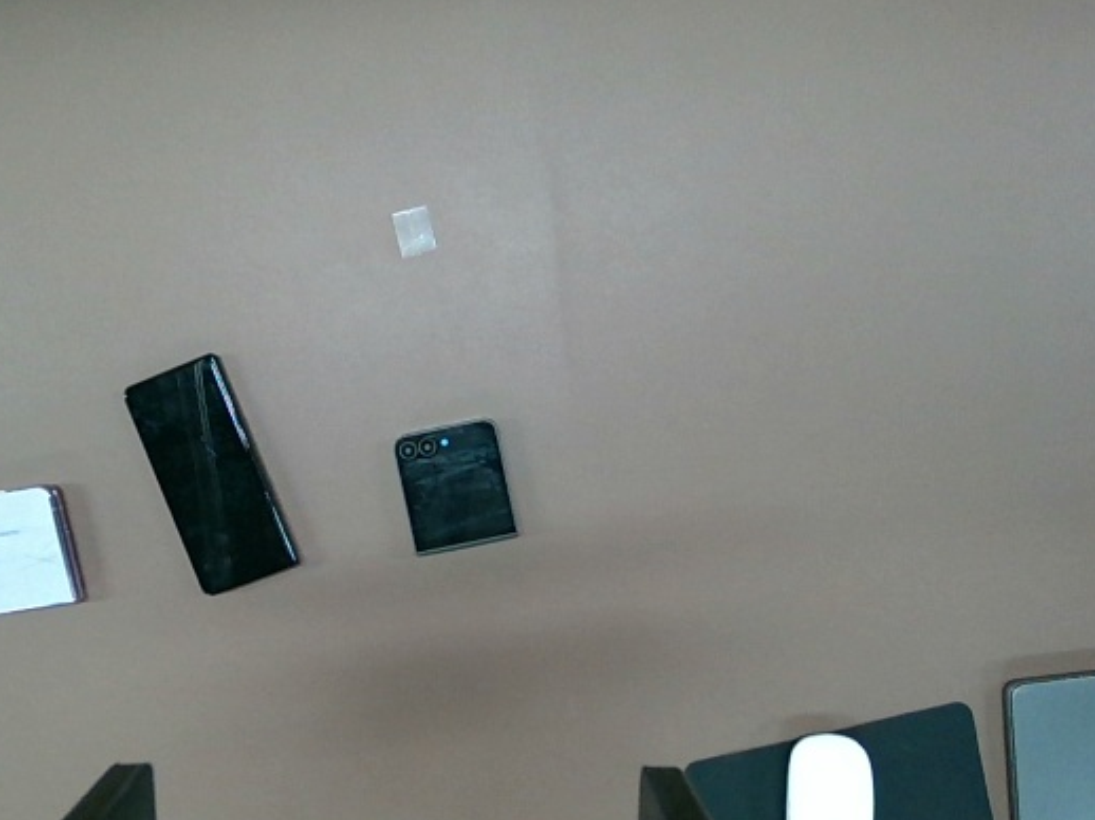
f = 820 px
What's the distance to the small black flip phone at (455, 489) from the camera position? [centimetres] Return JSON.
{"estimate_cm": 56.7}
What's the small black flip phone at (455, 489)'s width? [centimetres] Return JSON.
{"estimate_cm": 7.0}
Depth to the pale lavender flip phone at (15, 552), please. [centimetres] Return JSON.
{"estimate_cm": 57.7}
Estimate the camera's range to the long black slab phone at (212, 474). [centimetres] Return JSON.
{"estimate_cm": 57.2}
